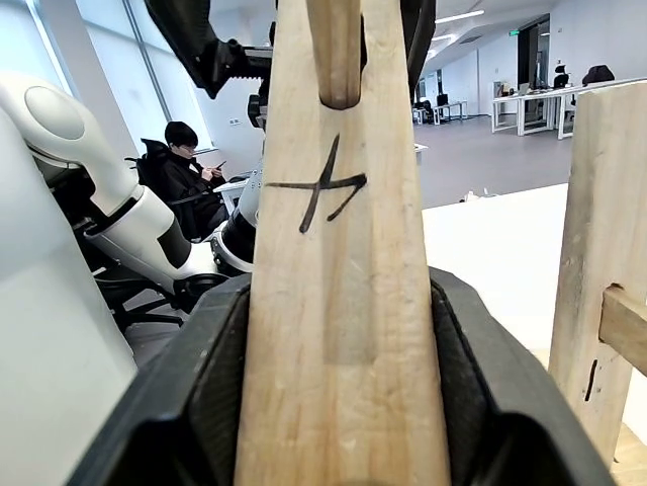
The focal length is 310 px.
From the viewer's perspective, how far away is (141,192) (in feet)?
1.060

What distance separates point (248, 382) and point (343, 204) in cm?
5.1

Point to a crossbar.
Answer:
[337,52]

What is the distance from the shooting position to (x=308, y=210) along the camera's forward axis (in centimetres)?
8.5

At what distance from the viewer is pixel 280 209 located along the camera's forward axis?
8.7 centimetres

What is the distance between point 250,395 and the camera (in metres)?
0.071

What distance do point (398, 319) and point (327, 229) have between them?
30 millimetres

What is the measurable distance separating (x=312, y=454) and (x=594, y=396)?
0.189 metres

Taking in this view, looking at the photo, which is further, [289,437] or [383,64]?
[383,64]

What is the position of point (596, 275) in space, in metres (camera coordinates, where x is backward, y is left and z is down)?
(-0.149, -0.127, 0.009)

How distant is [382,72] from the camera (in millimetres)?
96

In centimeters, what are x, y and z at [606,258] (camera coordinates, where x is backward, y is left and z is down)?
(-14.5, -12.9, 0.1)

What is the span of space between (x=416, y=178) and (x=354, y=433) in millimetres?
68

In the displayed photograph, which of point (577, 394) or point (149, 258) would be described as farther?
point (149, 258)

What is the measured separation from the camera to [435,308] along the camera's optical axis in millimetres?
75

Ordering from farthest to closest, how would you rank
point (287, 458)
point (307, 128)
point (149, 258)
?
1. point (149, 258)
2. point (307, 128)
3. point (287, 458)

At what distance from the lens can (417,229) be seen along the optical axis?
0.080 meters

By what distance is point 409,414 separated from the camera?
6.7 cm
